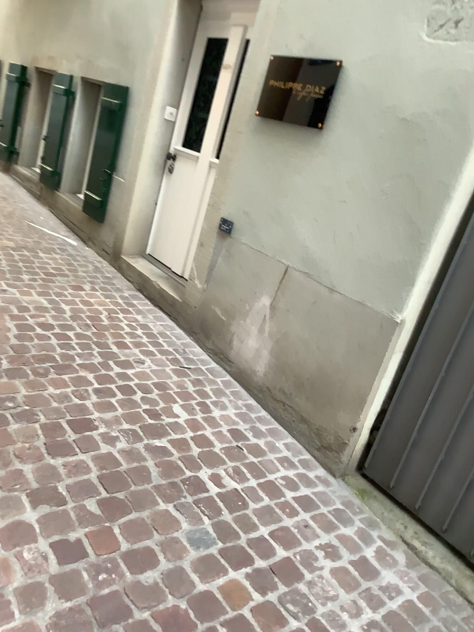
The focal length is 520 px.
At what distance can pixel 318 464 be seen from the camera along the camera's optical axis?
2.37m

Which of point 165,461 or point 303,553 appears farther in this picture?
point 165,461

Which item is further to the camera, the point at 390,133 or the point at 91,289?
the point at 91,289

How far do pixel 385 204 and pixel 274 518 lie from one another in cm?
133

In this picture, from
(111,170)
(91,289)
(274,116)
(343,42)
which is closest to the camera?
(343,42)

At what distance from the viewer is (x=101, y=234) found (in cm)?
421

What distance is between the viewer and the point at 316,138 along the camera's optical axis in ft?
8.24

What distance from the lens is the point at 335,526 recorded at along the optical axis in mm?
1997

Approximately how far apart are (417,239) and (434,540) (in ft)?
3.88

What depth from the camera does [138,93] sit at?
3848 millimetres

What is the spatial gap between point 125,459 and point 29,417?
1.35 ft

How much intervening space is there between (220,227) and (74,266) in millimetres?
1345

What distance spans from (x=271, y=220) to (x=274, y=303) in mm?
436

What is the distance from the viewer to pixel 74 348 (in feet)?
8.71

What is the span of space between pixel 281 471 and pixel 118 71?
335 cm

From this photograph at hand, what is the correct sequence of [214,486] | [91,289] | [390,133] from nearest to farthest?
[214,486]
[390,133]
[91,289]

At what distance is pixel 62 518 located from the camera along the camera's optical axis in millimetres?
1631

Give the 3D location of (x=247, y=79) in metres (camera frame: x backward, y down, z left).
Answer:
(-2.88, -1.27, -0.06)

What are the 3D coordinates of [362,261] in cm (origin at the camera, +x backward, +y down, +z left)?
(-227, -21, -55)

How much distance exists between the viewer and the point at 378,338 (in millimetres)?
2191

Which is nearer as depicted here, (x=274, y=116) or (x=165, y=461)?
(x=165, y=461)

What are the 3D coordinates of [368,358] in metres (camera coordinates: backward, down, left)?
(-2.22, 0.21, -0.56)

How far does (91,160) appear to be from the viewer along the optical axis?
163 inches
